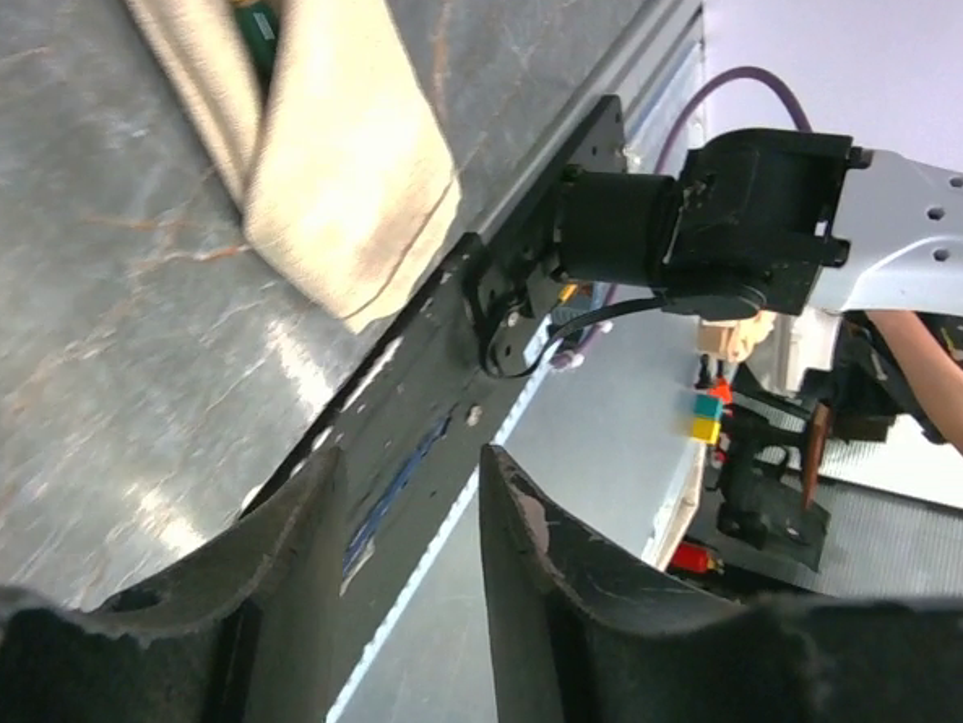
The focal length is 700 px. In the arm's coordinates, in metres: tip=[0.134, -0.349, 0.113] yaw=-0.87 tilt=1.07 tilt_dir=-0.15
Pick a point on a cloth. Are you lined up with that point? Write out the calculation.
Cloth: at (328, 153)
Spot straight below the gripper: (125, 385)
Gap right in the image: about 0.063 m
Gap up in the image: about 0.066 m
Image right, in the arm's axes = (cos(yaw), sin(yaw)) = (cos(-0.87), sin(-0.87)) = (0.645, -0.764)
Image up, in the arm's axes = (-sin(yaw), cos(yaw)) = (0.764, 0.645)
Move = gap right * image right + gap up * image up = 0.063 * (0.645, -0.764) + 0.066 * (0.764, 0.645) = (0.091, -0.006) m
New position = tip + move = (0.134, -0.349) + (0.091, -0.006) = (0.225, -0.355) m
Distance to move = sqrt(0.091^2 + (-0.006)^2) = 0.091 m
Lined up (within 0.02 m)? 0.091 >= 0.02, so no
